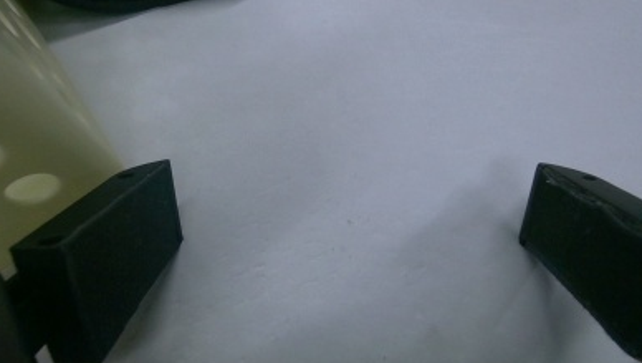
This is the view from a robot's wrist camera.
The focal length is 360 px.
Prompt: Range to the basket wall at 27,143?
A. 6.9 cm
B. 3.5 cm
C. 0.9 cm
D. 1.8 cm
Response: A

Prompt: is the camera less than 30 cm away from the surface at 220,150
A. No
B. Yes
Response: B

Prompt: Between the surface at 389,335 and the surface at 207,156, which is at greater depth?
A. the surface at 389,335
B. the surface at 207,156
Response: B

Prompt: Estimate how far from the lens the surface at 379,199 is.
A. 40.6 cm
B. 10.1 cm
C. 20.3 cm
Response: B

